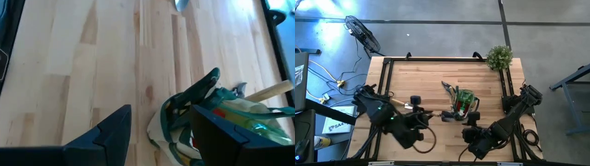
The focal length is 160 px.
1. If I'm looking through this camera, how far away is the wooden handle near 274,88?
[1] 16.6 centimetres
[2] 10.4 centimetres
[3] 26.6 centimetres
3
2. the point at 79,55 or the point at 280,139 nearer to camera
[1] the point at 280,139
[2] the point at 79,55
1
3. Compute the depth of the point at 250,60 in camera coordinates.
[1] 89.5 centimetres
[2] 15.7 centimetres
[3] 28.1 centimetres
[4] 50.2 centimetres
4
